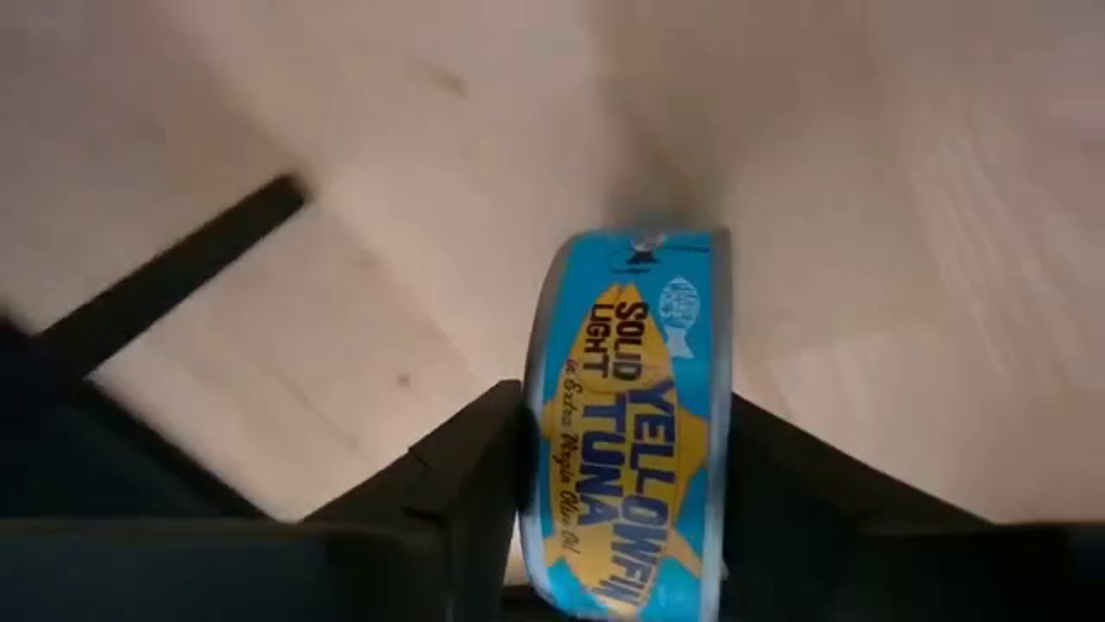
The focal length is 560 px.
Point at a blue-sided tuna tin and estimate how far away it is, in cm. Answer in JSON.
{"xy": [631, 342], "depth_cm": 8.3}
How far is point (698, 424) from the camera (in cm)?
7.9
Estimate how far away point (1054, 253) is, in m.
0.122
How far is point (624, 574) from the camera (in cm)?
8.2
